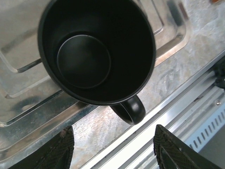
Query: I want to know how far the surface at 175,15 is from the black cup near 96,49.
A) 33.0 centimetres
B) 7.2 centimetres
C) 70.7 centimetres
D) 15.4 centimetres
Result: D
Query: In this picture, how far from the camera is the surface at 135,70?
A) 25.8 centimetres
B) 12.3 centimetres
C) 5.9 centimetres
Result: B
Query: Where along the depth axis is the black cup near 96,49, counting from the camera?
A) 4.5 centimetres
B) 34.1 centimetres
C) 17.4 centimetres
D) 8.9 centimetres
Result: C
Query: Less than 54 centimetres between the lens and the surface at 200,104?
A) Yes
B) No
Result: A
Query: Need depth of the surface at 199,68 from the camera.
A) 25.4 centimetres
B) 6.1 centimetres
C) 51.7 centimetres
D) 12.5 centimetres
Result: A
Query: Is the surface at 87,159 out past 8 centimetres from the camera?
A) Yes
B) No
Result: A
